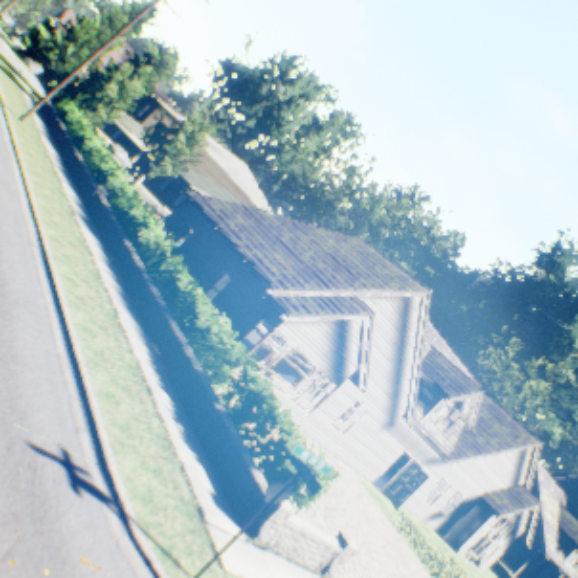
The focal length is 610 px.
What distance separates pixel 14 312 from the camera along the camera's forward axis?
12458mm

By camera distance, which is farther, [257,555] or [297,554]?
[297,554]

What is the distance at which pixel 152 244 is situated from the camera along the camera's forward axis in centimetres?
2360

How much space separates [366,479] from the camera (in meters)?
28.6

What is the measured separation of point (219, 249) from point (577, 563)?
40817mm

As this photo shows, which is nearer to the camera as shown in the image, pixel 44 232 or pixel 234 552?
pixel 234 552

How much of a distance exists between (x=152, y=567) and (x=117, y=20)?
7124 centimetres

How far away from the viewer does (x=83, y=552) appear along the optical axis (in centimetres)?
789

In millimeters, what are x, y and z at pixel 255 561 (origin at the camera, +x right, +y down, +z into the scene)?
(-531, 4960, 11221)

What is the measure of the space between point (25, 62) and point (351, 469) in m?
56.6

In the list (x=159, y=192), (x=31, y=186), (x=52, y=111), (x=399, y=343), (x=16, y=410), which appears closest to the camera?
(x=16, y=410)

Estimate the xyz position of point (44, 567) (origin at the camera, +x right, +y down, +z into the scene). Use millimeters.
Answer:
(-2589, 3062, 7162)

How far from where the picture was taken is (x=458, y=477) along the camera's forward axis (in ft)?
104

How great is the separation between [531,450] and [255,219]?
2071cm

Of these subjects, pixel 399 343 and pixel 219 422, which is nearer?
pixel 219 422

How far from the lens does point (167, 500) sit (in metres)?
10.6

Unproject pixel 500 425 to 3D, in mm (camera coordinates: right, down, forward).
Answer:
(12344, 7988, 33787)

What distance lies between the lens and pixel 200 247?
26.7 m

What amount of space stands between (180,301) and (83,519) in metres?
13.6

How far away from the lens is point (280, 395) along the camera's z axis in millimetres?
22653

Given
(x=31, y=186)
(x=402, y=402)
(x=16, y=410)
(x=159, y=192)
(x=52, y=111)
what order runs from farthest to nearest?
1. (x=159, y=192)
2. (x=52, y=111)
3. (x=402, y=402)
4. (x=31, y=186)
5. (x=16, y=410)

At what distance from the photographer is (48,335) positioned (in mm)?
12859

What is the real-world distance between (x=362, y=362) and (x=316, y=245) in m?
6.11
